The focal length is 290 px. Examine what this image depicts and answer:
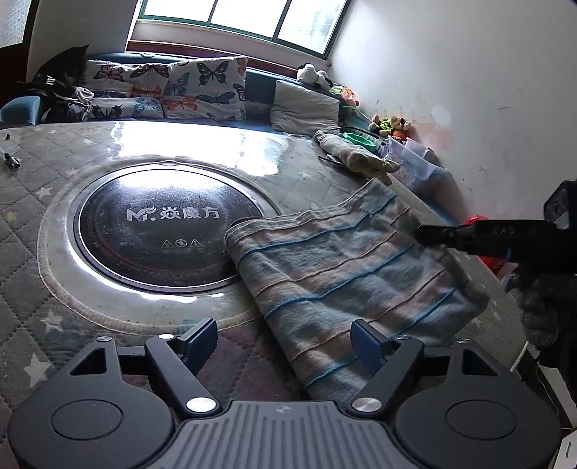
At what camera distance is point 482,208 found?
1.550 meters

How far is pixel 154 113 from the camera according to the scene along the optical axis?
4.794 feet

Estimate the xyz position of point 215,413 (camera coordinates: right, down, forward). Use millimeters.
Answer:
(-18, 43, 57)

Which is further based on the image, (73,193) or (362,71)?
(362,71)

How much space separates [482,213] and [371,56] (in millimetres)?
1812

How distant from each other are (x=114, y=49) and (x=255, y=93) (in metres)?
1.129

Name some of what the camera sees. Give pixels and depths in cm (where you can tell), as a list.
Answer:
- quilted table [16, 224]
- round cooktop [161, 227]: 28.8 cm
- striped cloth [343, 269]: 27.0 cm
- bundled cloth [355, 155]: 60.8 cm

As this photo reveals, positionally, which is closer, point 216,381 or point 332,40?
point 216,381

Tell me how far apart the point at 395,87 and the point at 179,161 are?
2321 millimetres

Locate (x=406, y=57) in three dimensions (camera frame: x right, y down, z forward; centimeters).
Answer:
(101.5, -155.5, 194.5)

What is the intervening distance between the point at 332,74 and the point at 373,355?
10.707ft

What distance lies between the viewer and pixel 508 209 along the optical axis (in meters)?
1.387

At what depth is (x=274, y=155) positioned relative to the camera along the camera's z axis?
0.561 metres

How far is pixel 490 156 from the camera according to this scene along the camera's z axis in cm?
147.1

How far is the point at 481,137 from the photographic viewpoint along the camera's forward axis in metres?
1.515

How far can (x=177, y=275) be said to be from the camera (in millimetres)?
246

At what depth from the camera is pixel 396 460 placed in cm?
3.9

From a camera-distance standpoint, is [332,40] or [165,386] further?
[332,40]
